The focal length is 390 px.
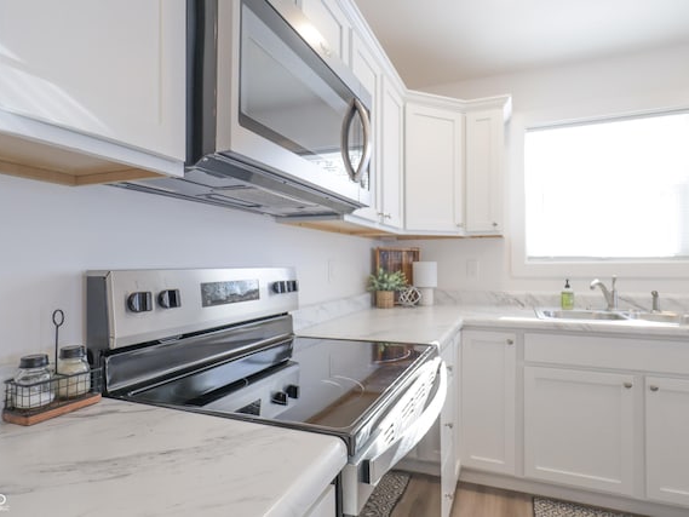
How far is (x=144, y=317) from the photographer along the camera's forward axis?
0.90m

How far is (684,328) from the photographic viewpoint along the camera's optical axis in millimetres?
1552

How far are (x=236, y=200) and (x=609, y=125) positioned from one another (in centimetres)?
235

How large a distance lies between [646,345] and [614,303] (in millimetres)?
550

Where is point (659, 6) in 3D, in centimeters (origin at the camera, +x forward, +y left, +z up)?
(179, -151, 120)

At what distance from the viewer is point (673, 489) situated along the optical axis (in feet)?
5.24

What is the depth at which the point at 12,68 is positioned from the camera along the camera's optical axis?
1.57 feet

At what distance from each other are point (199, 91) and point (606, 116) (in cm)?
248

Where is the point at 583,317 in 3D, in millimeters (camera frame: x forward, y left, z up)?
(2188, -1382, -343)

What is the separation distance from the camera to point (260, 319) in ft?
4.33

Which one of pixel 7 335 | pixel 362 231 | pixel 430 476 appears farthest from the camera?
pixel 362 231

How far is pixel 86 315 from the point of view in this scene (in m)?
0.86

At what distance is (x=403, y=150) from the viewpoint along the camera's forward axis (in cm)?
217

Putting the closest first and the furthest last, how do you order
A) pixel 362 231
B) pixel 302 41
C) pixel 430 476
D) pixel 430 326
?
pixel 302 41 → pixel 430 476 → pixel 430 326 → pixel 362 231

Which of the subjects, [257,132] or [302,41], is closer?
[257,132]

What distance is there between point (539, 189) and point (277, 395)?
228 cm

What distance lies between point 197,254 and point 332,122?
55 centimetres

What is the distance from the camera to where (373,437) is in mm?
685

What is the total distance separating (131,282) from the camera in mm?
883

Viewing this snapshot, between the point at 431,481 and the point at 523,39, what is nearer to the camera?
the point at 431,481

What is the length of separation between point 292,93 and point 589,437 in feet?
6.26

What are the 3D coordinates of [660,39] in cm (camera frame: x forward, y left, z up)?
(206, -174, 120)

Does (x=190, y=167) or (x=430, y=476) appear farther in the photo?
(x=430, y=476)
